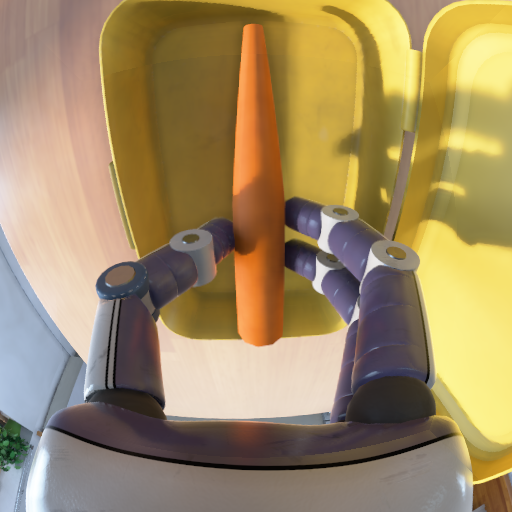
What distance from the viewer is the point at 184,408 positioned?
362mm

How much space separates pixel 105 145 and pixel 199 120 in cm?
6.5

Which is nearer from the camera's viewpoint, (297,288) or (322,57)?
(322,57)

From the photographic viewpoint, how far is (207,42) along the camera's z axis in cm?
10.2

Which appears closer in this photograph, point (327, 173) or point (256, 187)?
point (256, 187)

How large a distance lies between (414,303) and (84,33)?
0.21 meters

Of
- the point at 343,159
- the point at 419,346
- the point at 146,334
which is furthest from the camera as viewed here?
the point at 343,159

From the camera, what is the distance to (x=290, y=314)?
0.627 feet

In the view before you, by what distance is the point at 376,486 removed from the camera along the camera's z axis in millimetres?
20

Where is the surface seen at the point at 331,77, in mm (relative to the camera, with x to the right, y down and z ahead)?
(42, -99, 115)

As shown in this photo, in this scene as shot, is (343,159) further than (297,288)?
No

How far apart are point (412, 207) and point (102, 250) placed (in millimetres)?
216

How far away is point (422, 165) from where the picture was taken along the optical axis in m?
0.10

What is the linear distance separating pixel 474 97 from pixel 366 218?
0.10 m

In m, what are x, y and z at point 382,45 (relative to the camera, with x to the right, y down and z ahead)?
(0.064, -0.106, 0.087)

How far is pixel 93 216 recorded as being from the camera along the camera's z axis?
0.16m

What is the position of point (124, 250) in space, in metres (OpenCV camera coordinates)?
(-0.102, -0.004, 0.181)

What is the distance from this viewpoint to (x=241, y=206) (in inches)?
4.13

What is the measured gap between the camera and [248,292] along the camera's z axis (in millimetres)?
125

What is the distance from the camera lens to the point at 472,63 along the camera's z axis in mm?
64

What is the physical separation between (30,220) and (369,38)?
0.902ft

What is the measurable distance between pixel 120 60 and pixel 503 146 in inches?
7.07

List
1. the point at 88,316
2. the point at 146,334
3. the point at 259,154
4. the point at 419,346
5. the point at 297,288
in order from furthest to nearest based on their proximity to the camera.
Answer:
the point at 88,316 → the point at 297,288 → the point at 259,154 → the point at 146,334 → the point at 419,346
